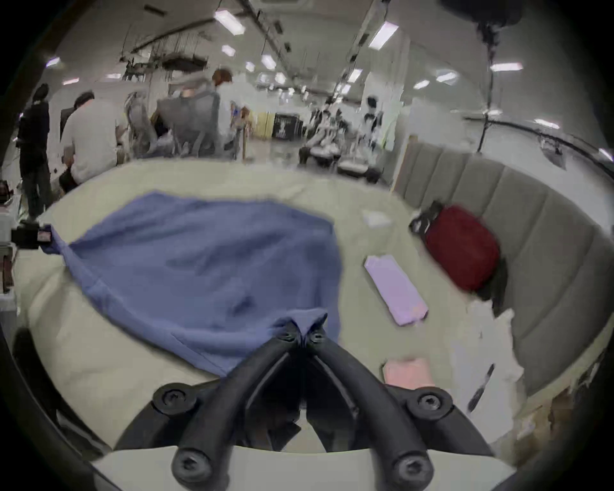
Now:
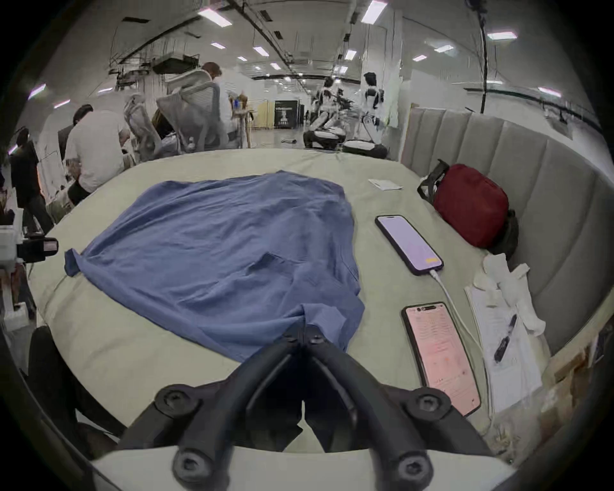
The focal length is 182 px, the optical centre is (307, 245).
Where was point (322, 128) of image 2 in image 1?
[319, 144]
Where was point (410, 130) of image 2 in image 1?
[406, 161]
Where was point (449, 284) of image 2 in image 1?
[431, 335]
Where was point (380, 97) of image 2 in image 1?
[379, 121]
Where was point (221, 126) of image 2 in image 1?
[217, 136]
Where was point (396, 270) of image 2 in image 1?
[379, 321]
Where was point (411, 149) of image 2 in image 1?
[406, 180]
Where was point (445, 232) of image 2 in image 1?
[432, 274]
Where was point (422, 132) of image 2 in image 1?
[418, 163]
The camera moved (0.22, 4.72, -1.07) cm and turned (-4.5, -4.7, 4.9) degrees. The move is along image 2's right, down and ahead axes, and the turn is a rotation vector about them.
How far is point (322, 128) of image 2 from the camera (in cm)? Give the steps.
In image 1: (319, 144)
Lens distortion: too large to triangulate
Estimated depth ≈ 335.0 cm
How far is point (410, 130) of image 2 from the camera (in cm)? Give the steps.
In image 1: (406, 161)
Lens distortion: too large to triangulate
Estimated depth ≈ 74.0 cm
